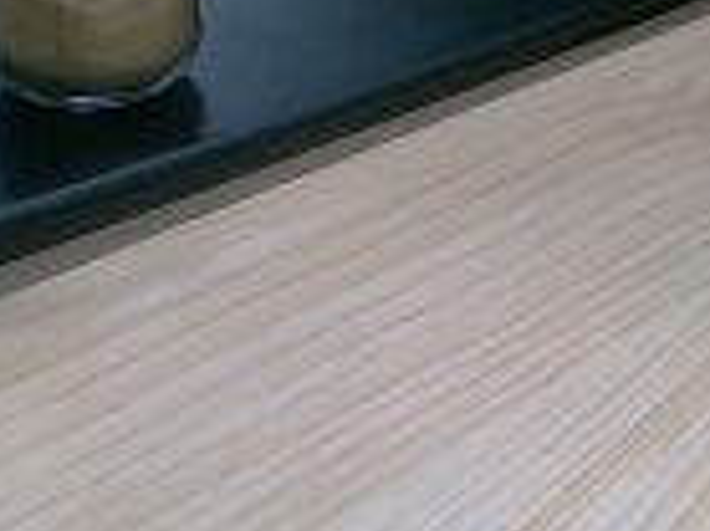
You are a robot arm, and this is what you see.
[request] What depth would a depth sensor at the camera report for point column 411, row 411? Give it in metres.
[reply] 0.234 meters
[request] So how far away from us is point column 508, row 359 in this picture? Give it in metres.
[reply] 0.251 meters
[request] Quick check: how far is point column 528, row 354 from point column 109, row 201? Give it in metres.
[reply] 0.114 meters
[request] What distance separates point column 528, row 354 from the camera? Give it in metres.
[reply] 0.252 meters
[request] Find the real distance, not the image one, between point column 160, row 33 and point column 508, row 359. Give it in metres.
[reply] 0.141 meters
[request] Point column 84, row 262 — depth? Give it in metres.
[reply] 0.278 meters
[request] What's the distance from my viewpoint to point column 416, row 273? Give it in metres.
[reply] 0.279 meters
